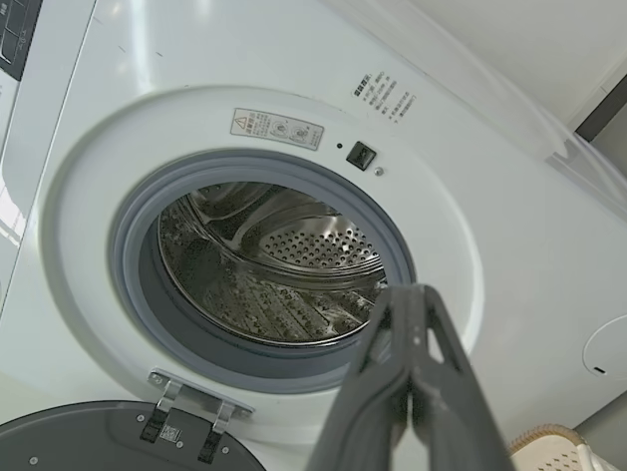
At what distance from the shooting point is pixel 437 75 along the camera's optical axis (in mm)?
432

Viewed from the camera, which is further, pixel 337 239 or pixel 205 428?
pixel 337 239

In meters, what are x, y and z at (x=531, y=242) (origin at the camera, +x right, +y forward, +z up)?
(0.220, 0.472, -0.006)

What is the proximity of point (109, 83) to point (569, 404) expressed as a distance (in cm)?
62.4

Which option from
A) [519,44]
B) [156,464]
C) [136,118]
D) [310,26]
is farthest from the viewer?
[519,44]

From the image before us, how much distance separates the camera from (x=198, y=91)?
46.3cm

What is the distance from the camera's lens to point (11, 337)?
25.06 inches

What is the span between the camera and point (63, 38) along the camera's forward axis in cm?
44.7

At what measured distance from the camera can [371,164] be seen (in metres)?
0.477

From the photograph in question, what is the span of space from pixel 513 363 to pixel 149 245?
17.67 inches

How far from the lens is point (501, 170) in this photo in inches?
17.27

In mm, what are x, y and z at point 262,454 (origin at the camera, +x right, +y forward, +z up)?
(-74, 716, -318)

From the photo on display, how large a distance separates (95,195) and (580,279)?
1.660 feet

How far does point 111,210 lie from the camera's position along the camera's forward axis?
54.4 cm

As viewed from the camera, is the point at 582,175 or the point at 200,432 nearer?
the point at 582,175

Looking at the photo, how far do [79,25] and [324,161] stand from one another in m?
0.221

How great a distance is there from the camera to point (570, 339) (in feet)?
1.742

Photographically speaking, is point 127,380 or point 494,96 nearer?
point 494,96

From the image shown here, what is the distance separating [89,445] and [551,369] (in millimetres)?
556

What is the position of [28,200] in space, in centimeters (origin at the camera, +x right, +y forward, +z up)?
(-27.5, 53.6, 3.3)

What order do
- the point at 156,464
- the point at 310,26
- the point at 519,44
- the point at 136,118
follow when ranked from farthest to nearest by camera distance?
the point at 519,44, the point at 156,464, the point at 136,118, the point at 310,26

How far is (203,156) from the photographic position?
0.505m

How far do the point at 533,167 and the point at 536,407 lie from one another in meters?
0.344
